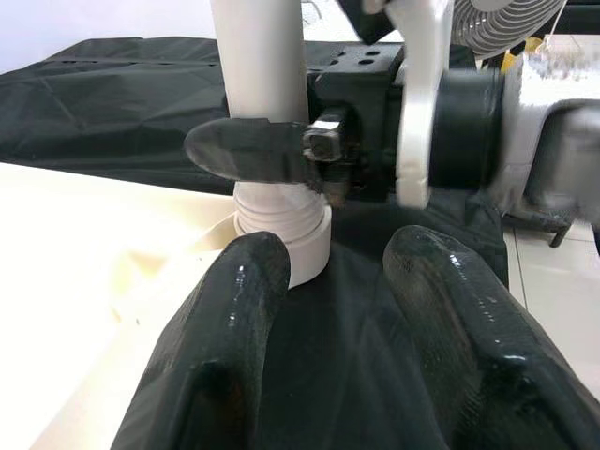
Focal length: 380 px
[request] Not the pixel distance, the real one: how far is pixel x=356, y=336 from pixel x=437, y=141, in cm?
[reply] 12.4 cm
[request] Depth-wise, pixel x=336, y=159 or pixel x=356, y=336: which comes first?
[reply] pixel x=336, y=159
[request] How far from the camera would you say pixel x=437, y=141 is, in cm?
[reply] 12.9 cm
